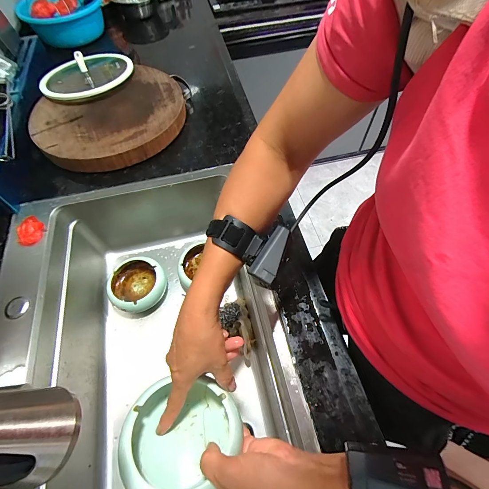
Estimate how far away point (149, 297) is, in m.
0.625
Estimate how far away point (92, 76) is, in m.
0.674
